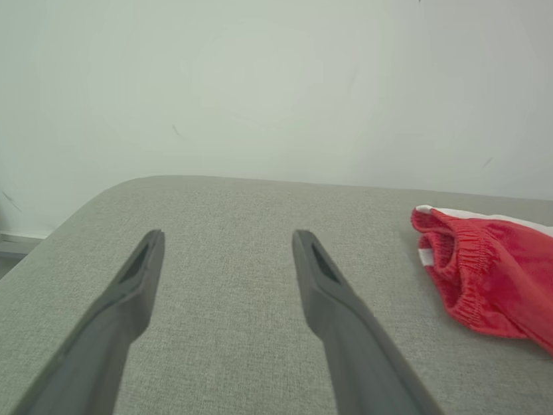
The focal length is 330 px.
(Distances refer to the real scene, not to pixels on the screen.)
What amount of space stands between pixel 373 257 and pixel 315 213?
9.1cm

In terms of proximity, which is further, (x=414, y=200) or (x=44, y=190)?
(x=44, y=190)

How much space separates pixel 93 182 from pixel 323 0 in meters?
0.541

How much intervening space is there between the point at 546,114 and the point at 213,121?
0.559 meters

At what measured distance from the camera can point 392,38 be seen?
0.539m

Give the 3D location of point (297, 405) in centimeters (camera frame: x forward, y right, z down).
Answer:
(18.3, 1.3, 11.7)

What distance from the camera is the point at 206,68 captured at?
549mm

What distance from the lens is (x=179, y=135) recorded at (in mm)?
594

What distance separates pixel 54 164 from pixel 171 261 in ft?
1.700

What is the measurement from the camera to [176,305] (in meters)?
0.235

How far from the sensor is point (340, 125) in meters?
0.594

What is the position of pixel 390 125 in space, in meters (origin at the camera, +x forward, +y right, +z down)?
(0.595, 0.193, -0.142)

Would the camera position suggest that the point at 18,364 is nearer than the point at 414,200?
Yes

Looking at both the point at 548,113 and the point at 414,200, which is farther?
the point at 548,113

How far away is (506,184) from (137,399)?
70.6cm

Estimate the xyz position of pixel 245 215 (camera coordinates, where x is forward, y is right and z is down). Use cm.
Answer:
(35.9, -3.5, 0.8)

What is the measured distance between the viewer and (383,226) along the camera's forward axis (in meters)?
0.355

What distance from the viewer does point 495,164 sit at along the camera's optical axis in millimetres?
628

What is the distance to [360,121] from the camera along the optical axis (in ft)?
1.942

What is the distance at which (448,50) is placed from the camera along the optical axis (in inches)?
21.56

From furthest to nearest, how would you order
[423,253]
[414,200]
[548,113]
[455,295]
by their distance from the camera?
1. [548,113]
2. [414,200]
3. [423,253]
4. [455,295]

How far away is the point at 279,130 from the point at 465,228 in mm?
397

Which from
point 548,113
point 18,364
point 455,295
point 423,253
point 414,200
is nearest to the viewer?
point 18,364
